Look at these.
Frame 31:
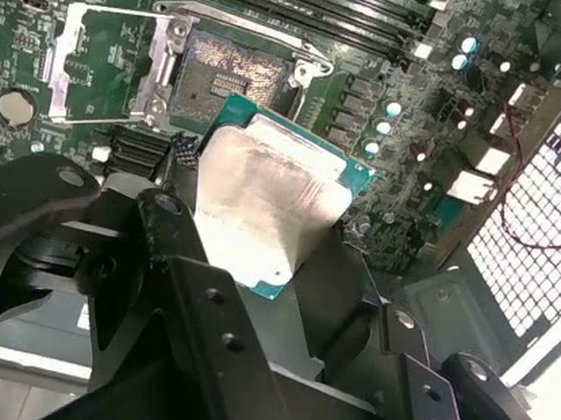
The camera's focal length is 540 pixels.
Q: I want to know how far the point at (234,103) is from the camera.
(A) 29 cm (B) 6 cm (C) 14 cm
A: C
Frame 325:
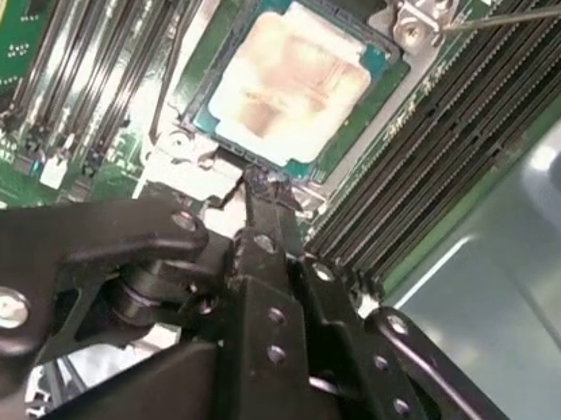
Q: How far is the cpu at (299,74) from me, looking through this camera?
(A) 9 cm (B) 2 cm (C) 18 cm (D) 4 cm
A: C
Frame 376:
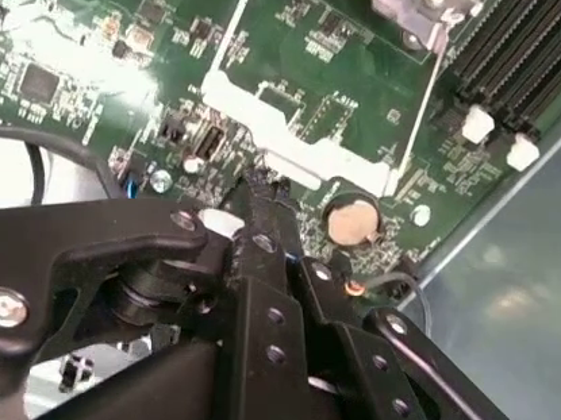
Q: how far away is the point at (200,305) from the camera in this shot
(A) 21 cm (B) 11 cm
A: B
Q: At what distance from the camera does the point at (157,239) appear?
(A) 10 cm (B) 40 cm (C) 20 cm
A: A
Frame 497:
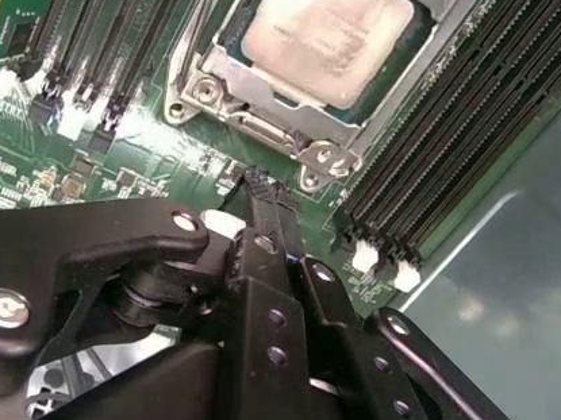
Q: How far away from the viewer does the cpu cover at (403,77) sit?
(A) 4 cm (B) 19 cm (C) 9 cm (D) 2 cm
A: B
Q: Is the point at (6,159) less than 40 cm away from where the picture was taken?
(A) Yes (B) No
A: A
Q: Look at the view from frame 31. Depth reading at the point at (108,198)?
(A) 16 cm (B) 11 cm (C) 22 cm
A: B
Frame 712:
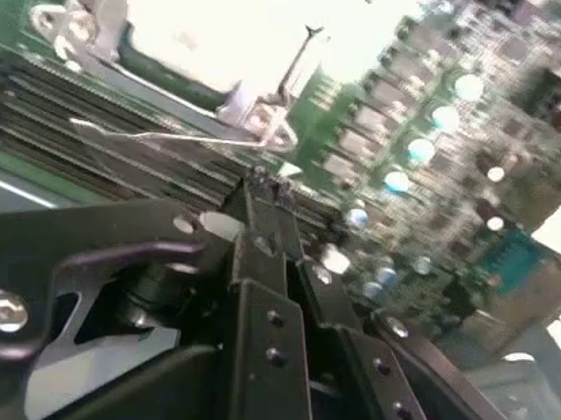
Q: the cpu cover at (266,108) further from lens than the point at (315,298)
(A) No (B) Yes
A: B
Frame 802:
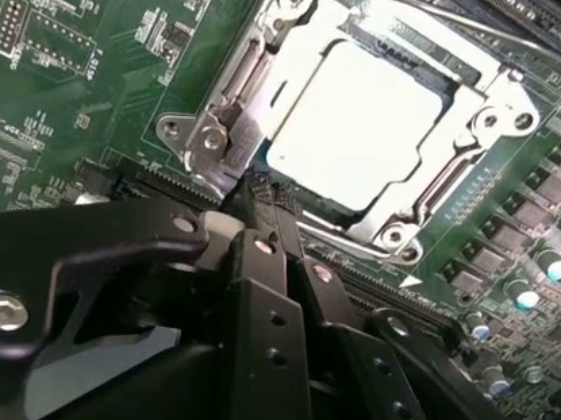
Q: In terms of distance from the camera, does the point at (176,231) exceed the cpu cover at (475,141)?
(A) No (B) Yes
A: A
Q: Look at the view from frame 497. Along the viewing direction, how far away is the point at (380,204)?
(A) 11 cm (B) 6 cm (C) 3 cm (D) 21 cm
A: D
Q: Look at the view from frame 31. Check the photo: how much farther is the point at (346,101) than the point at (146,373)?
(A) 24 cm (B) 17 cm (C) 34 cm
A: A
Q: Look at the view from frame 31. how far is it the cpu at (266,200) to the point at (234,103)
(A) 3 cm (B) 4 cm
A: A
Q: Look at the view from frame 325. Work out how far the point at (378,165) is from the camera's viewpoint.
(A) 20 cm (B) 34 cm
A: A
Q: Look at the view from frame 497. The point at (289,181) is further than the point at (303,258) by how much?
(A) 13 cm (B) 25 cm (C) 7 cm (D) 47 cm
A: C
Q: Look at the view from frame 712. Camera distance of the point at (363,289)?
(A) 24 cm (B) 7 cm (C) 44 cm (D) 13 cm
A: A
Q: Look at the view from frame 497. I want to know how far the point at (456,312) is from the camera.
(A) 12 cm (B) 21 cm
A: B
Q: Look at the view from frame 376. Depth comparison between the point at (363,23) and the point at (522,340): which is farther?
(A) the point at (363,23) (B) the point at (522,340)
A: B
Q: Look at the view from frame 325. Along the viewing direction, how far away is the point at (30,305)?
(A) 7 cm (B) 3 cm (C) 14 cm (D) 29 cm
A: A
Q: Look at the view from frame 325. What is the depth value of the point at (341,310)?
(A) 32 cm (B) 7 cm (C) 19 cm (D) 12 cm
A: D
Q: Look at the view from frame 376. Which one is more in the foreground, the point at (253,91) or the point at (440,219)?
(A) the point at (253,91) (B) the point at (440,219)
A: A
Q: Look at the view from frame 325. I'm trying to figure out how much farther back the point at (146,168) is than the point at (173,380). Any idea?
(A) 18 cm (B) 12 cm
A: B
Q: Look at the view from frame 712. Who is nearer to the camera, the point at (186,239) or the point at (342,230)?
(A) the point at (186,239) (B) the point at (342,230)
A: A
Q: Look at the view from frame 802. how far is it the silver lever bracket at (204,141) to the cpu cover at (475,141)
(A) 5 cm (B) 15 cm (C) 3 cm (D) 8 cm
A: D
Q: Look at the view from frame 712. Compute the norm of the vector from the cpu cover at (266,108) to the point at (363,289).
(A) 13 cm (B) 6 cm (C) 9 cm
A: C
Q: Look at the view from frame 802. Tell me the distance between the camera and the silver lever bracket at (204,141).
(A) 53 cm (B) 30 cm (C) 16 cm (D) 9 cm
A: C
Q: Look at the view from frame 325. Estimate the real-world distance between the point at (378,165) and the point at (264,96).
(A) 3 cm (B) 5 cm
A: B
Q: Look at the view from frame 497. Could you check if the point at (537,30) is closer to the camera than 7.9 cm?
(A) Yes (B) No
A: B
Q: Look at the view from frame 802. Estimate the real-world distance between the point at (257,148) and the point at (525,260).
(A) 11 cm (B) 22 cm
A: A
